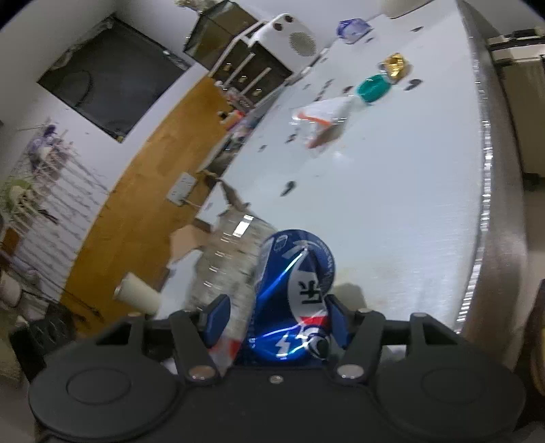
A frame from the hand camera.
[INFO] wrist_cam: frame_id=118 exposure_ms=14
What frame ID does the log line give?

The log line gives a frame ID of 118.

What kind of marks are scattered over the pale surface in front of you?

Small dark spots

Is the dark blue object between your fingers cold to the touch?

I can't tell its temperature from a photo.

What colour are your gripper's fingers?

Your gripper's fingers are black.

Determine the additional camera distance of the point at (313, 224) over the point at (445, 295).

about 13.8 cm

